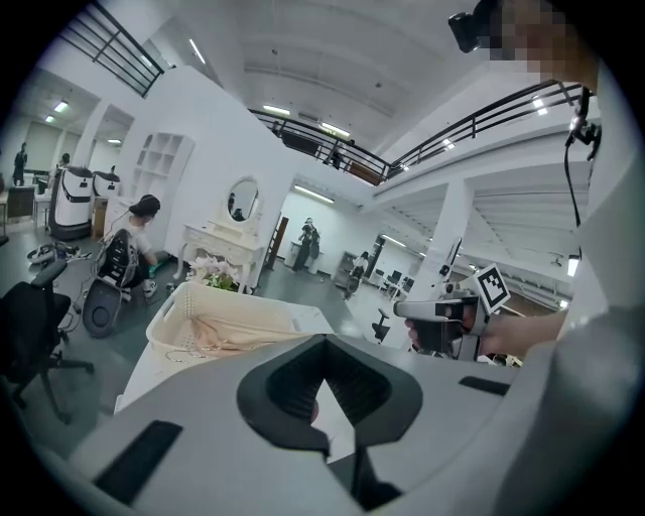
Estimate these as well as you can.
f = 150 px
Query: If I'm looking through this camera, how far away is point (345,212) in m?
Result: about 4.66 m
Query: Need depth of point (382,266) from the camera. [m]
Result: about 5.09 m
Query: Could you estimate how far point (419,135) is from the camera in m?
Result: about 3.16 m
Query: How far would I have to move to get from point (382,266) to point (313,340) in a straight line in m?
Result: about 5.42 m
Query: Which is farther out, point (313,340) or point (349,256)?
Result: point (349,256)
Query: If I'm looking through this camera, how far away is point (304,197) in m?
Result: about 4.38 m
